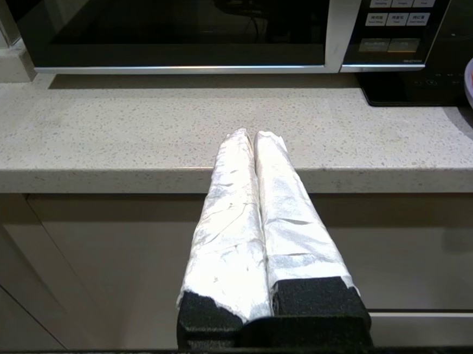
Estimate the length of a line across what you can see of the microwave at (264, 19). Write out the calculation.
Physical size ≈ 49.3 cm
Edge pixels: (14, 19), (442, 19)
Apparent size = 442 - 14 = 428 px
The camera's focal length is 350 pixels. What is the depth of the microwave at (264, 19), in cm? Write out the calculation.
Distance from the camera = focal length × physical size / apparent size = 350 × 49.3 / 428 = 40.3 cm
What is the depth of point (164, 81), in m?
0.49
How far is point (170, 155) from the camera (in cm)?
38.7
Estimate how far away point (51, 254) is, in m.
0.53
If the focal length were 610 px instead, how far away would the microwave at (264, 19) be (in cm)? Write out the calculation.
Distance from the camera = focal length × physical size / apparent size = 610 × 49.3 / 428 = 70.3 cm
